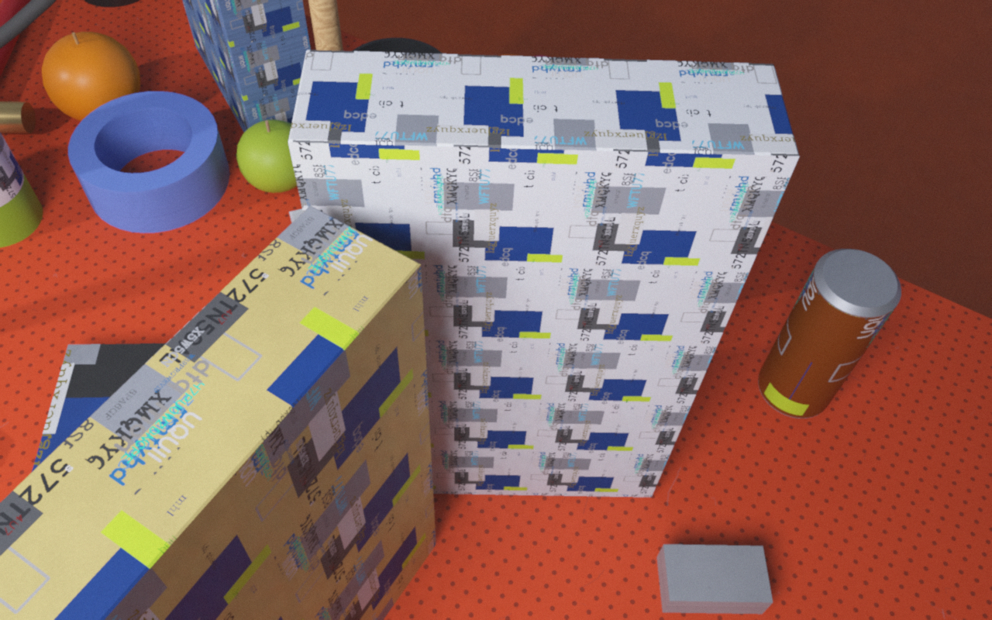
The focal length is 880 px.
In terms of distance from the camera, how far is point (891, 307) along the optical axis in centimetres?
53.1

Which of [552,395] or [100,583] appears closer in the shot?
[100,583]

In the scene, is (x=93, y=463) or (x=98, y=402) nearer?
(x=93, y=463)

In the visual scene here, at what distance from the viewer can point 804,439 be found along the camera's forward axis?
2.051ft

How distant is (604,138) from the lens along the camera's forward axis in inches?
13.29

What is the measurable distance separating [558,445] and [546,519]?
7.6 centimetres

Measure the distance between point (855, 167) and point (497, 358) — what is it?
5.871ft

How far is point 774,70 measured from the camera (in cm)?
36.5

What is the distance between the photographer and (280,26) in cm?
68.1

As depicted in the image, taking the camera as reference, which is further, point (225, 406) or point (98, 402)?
point (98, 402)

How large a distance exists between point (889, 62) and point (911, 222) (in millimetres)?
549

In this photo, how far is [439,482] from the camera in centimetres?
57.6

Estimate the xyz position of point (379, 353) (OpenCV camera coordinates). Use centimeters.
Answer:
(-4.5, 1.7, 34.0)

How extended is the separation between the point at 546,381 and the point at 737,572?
187 mm

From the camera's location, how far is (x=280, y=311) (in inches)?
12.53

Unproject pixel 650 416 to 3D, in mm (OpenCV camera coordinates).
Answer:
(88, 61, 503)

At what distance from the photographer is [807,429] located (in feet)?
2.066
